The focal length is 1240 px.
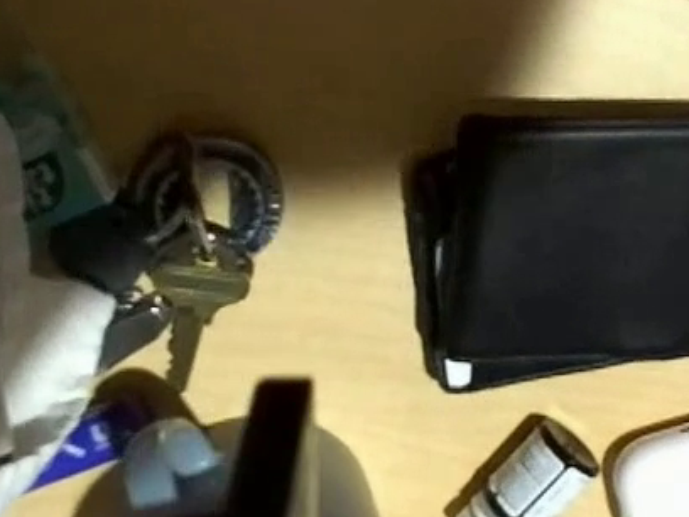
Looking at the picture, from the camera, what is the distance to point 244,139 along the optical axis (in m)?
0.382

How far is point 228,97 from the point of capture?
378 millimetres

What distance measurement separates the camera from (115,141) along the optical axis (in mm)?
381

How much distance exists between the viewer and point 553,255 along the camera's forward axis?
377 millimetres

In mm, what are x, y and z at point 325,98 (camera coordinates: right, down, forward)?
(-5, -49, 380)

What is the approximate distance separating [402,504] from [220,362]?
8.5cm

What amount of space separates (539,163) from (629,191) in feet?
0.099

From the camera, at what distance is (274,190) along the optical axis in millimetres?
383

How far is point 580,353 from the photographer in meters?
0.394

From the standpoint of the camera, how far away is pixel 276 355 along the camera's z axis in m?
0.413

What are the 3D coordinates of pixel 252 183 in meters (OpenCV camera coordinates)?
(-0.027, -0.023, 0.378)

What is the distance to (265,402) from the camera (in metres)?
0.147

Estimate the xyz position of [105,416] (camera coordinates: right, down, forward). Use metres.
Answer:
(-0.078, 0.052, 0.411)

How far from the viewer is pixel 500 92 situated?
38.3 centimetres
